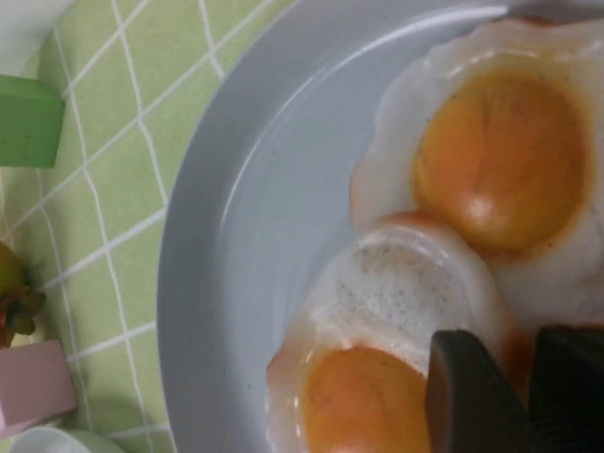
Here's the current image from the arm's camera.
(1) How far are pixel (324, 134) and pixel (573, 133) from each other? (Unit: mm) Digits only.
Solution: 67
(2) depth check: pixel (567, 413) vs pixel (369, 415), which is farther
Solution: pixel (369, 415)
(3) What is the depth value of pixel (573, 133)? (Unit: mm) Digits only.
Solution: 115
